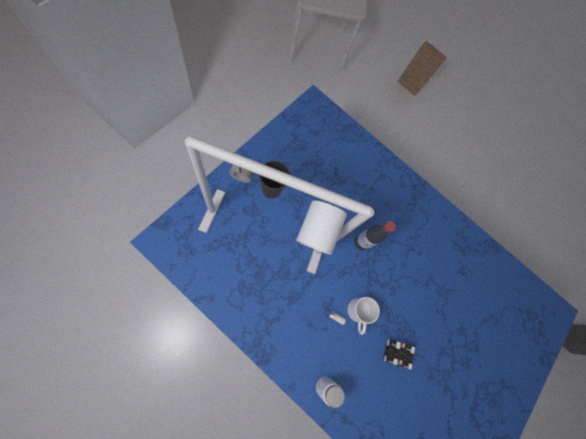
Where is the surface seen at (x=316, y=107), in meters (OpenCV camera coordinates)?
(0.099, -0.467, 1.252)

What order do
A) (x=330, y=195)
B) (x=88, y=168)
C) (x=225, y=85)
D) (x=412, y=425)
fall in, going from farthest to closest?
(x=225, y=85), (x=88, y=168), (x=412, y=425), (x=330, y=195)

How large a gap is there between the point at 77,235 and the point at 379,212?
1624mm

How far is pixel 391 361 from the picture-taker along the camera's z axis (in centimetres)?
98.4

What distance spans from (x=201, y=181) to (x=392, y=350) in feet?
2.637

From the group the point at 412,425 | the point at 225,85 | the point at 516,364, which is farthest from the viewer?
the point at 225,85

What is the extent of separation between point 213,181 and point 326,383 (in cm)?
75.7

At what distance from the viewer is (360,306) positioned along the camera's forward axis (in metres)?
1.042

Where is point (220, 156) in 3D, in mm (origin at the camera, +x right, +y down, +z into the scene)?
(-147, -127, 614)

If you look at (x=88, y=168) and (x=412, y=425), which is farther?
(x=88, y=168)

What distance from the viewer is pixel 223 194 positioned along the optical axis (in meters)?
1.070

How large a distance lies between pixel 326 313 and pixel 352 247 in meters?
0.256

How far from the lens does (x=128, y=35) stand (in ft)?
4.296

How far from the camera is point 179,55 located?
1.614 m

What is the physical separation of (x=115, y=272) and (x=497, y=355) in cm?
181.2

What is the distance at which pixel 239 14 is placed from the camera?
2308 millimetres

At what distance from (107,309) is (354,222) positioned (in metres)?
1.521

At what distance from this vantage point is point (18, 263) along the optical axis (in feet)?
5.243

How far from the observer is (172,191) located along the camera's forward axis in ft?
6.028

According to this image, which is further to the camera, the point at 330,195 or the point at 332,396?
the point at 332,396

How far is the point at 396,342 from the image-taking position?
100.4 cm

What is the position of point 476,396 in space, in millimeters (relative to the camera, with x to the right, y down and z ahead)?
(622, 600, 1022)

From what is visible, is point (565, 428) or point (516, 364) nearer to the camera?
point (516, 364)
